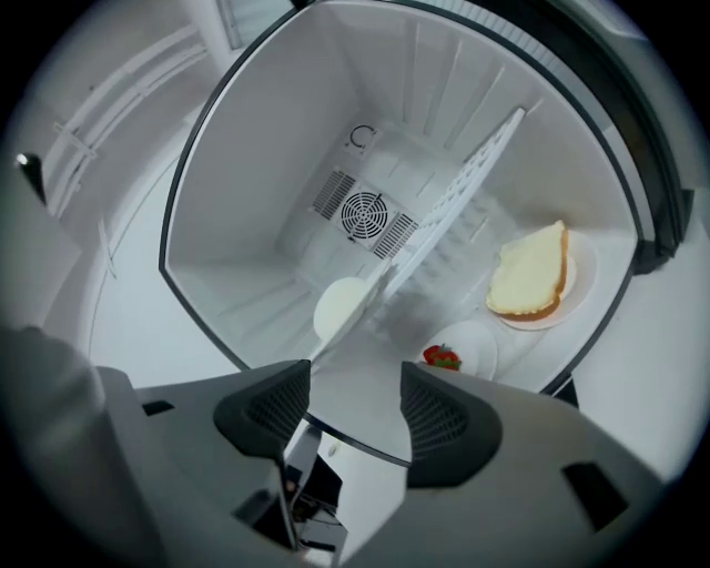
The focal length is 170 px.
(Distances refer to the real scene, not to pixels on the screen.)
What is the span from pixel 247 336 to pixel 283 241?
0.718ft

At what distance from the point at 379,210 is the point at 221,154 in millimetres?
237

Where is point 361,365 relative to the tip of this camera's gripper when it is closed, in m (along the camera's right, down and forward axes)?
(0.016, 0.077, 0.137)

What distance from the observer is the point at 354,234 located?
11.46 inches

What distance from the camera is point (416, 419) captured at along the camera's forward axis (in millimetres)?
71

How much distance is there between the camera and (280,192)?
0.245 meters

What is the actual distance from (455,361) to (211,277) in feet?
1.137

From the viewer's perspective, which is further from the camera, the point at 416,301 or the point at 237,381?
the point at 416,301

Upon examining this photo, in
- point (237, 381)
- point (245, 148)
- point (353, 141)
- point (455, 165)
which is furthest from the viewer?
point (353, 141)

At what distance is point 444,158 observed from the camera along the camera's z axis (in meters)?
0.223

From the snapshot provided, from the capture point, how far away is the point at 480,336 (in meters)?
0.191

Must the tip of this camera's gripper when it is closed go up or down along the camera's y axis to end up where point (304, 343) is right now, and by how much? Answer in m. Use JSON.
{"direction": "down", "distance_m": 0.030}

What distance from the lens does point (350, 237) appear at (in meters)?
0.301

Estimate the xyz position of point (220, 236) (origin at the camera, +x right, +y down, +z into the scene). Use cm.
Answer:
(-19.6, -6.5, 20.1)

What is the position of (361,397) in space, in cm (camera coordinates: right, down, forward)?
(0.7, 15.2, 19.3)

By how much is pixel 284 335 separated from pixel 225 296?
3.65 inches

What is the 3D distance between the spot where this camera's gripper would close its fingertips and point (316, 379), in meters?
0.105

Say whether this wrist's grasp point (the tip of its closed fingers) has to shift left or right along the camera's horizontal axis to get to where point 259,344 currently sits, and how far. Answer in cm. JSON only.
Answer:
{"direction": "left", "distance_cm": 10.2}

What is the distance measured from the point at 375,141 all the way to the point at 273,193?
199 millimetres

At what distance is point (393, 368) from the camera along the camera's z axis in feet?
0.924

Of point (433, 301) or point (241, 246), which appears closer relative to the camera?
point (241, 246)

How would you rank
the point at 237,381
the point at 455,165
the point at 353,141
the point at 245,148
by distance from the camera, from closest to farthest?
the point at 237,381 < the point at 245,148 < the point at 455,165 < the point at 353,141

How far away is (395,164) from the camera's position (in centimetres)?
25.1

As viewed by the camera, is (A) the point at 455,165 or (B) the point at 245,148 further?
(A) the point at 455,165

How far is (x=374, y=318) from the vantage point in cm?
33.1

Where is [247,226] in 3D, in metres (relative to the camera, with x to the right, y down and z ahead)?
(-0.173, -0.089, 0.237)

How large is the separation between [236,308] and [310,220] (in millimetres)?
206
